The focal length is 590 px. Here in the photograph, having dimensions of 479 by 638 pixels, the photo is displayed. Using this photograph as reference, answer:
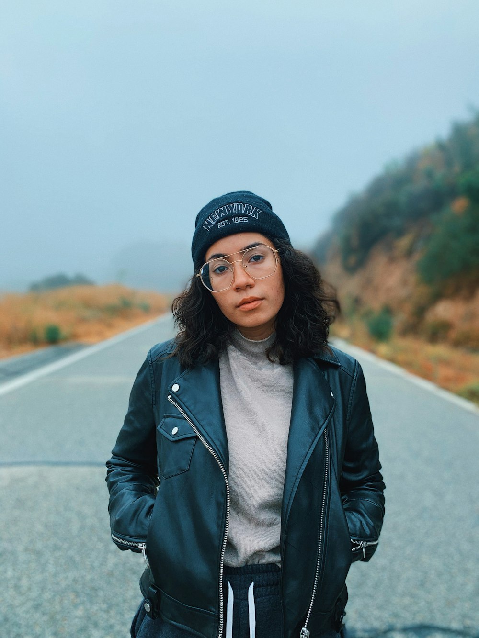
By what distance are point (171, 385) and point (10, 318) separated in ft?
52.8

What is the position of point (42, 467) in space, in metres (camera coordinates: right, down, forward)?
(-1.73, 1.31, 5.16)

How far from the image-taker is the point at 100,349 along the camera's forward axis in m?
14.1

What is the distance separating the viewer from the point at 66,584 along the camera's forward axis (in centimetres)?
326

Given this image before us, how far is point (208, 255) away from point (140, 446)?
636 millimetres

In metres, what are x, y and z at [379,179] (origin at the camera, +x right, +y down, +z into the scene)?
(7.50, -7.51, 31.53)

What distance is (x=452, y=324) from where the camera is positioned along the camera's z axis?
55.4 feet

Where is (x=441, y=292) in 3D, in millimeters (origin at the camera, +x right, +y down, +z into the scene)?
(6323, -825, 18391)

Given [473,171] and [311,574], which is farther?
[473,171]

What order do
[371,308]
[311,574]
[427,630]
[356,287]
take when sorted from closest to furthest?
[311,574] → [427,630] → [371,308] → [356,287]

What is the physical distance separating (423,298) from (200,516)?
18592mm

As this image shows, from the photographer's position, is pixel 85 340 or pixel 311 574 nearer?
pixel 311 574

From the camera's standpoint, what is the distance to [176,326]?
2133mm

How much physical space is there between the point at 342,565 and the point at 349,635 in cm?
151

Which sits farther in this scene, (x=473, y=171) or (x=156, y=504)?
(x=473, y=171)

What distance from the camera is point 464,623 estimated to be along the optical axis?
9.61ft

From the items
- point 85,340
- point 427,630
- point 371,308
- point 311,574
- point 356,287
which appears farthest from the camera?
point 356,287

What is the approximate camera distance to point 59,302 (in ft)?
87.2

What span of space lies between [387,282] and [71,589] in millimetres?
22421

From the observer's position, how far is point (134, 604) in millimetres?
3080

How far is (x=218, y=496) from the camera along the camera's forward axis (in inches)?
61.0

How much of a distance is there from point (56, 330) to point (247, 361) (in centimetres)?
1473

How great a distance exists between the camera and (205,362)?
5.82ft
